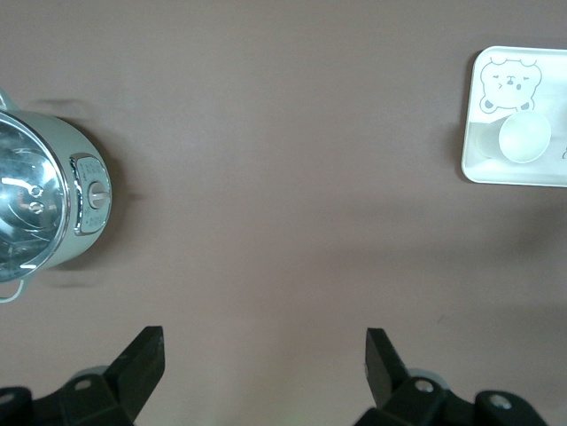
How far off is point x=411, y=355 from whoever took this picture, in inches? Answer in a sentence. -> The range from the camera to point x=411, y=355 is 25.4 in.
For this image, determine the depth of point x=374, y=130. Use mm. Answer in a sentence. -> Measured from the camera, point x=374, y=130 is 582 mm away.
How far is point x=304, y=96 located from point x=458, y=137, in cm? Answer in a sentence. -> The segment joining point x=304, y=96 and point x=458, y=137 has a length of 27.3 cm.
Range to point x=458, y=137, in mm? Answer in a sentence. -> The estimated depth of point x=458, y=137 from the camera is 585 mm.
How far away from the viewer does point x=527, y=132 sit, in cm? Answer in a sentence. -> From where the picture was taken, point x=527, y=132 is about 51.5 cm away.
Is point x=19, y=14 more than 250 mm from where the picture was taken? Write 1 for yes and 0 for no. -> 1
